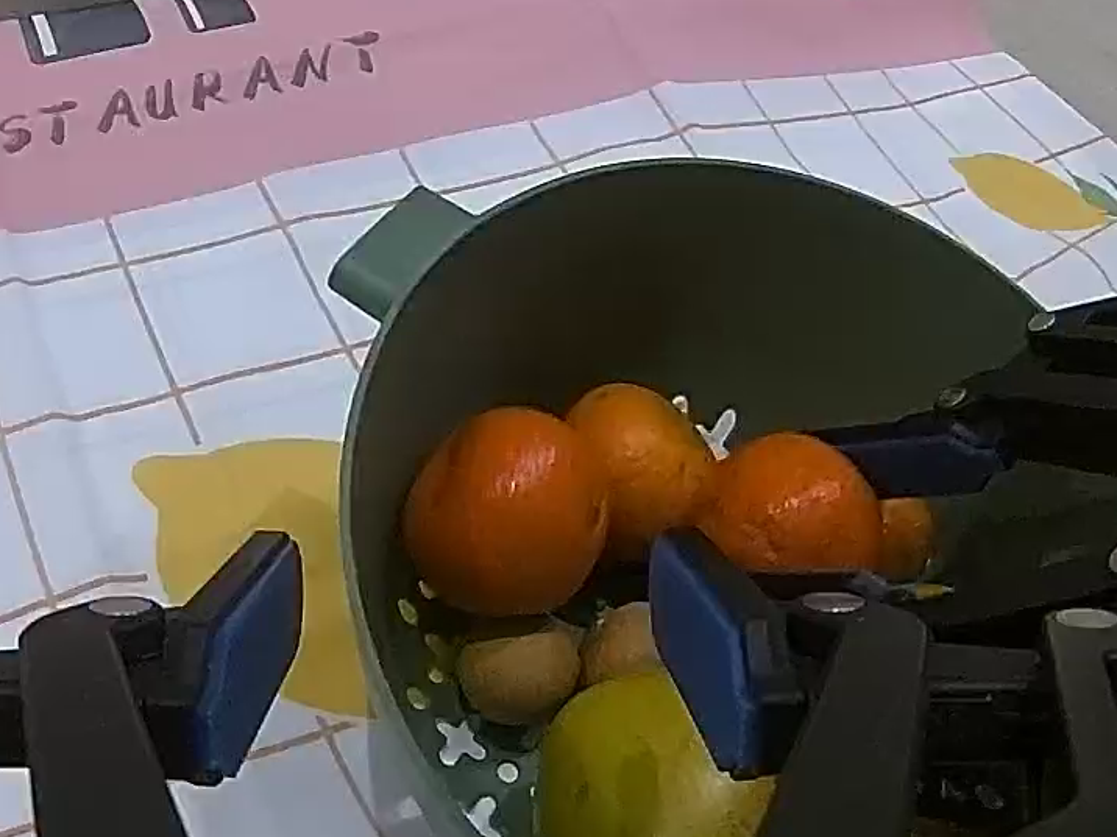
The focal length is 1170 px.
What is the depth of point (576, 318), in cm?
28.2
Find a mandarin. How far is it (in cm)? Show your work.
Pixel: (507, 507)
Endpoints: (474, 612), (541, 412)
Size in pixels = √((541 − 474)² + (612 − 412)²) = 211 px
Actual size ≈ 4.5 cm
Depth = focal length × actual size ÷ size in pixels = 1170 × 4.5 ÷ 211 = 25.0 cm
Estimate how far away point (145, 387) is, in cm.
29.9
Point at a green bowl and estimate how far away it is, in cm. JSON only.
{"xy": [776, 296], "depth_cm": 29.6}
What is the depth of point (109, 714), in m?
0.083
